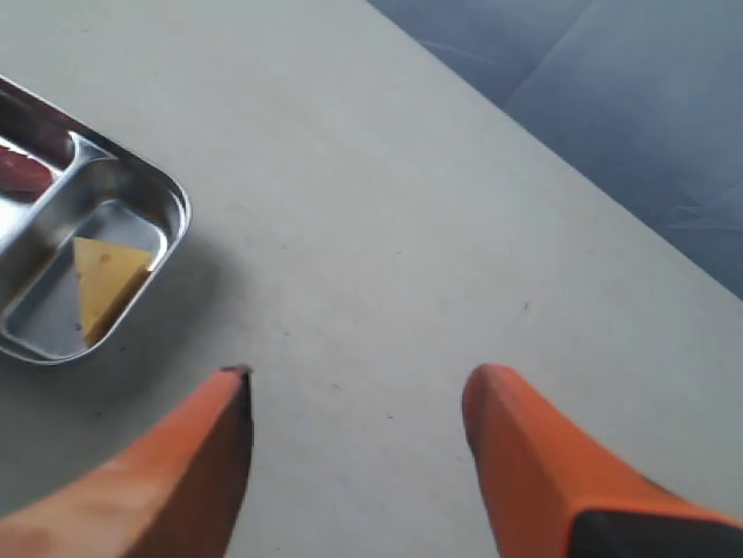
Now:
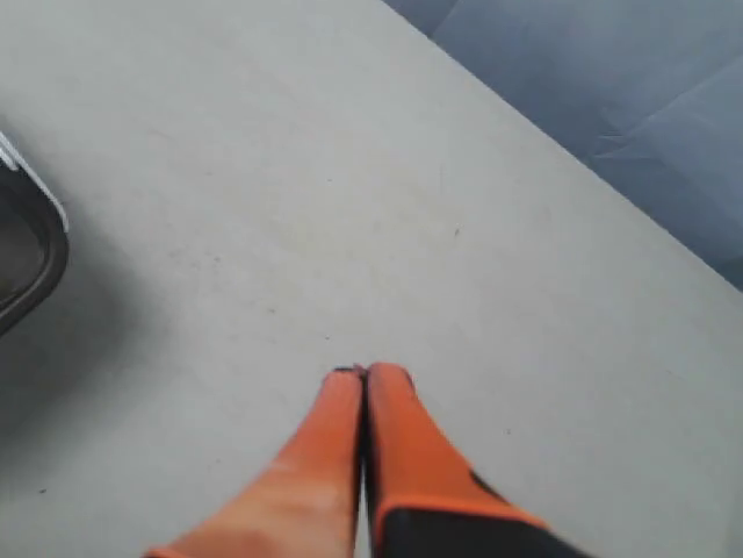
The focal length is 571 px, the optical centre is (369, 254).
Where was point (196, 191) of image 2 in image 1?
[271, 264]
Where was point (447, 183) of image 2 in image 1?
[517, 255]
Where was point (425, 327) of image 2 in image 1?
hidden
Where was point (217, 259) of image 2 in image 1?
[288, 333]
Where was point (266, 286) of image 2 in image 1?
[335, 361]
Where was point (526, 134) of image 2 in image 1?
[598, 204]
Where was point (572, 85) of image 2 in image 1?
[647, 155]
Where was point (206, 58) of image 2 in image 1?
[283, 135]
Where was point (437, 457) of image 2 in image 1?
on the gripper
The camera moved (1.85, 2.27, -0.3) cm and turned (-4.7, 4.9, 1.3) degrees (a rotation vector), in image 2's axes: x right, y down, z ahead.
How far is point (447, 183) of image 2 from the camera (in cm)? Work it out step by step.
Same point in image 1: (517, 255)
Lens distortion: small
Corrected for the turn = (517, 255) rotated by (4.7, -4.9, -1.3) degrees = (466, 206)
Disparity in y = 206 - 183 = 23 px
Pixels from centre = 206 - 254 = -48 px
Depth = (focal length * move down - pixels from centre * move ahead) / disparity = (571 * 2.27 - (-48) * (-0.3)) / 23 = (1296.17 - 14.4) / 23 = 1281.77 / 23 = 55.7 cm
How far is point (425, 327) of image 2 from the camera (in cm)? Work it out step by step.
Same point in image 1: hidden, so can't triangulate
Depth by eye: about 51.1 cm
